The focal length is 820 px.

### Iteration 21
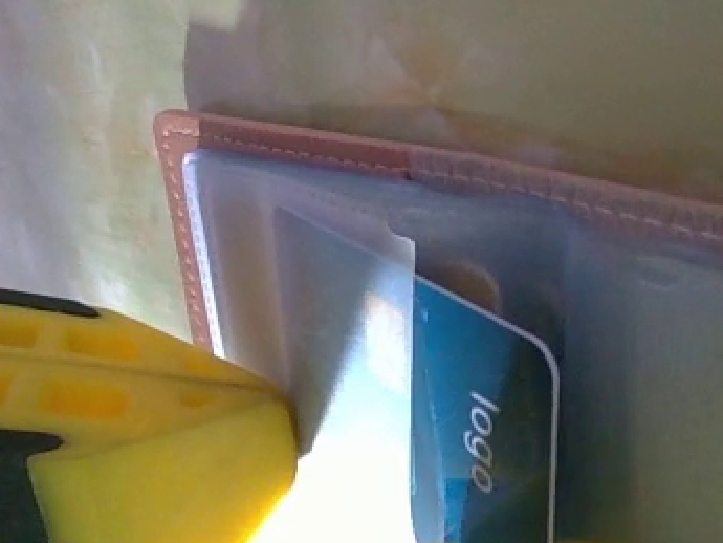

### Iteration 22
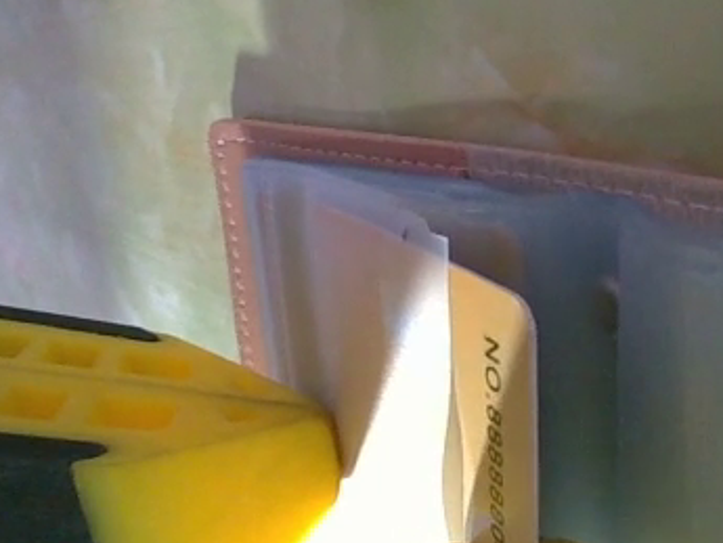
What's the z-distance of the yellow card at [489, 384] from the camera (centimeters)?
Looks like 8.5 cm.
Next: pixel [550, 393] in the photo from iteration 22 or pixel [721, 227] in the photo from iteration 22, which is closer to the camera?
The nearer one is pixel [721, 227] in the photo from iteration 22.
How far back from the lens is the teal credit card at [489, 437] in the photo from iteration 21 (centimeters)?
I'd say 8.4 cm.
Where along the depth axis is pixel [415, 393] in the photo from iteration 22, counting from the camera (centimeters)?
About 10.6 cm from the camera.
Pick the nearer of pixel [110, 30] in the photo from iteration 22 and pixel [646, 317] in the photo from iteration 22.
Pretty sure it's pixel [646, 317] in the photo from iteration 22.
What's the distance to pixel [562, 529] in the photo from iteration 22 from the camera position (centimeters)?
Depth: 10.1 cm.
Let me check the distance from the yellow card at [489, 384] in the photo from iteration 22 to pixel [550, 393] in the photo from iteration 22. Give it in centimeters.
Around 1.4 cm.
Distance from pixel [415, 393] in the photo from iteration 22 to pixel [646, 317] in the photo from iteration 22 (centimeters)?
3.4 cm
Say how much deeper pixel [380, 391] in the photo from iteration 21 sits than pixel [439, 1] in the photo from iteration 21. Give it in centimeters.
It's 2.3 cm farther away.
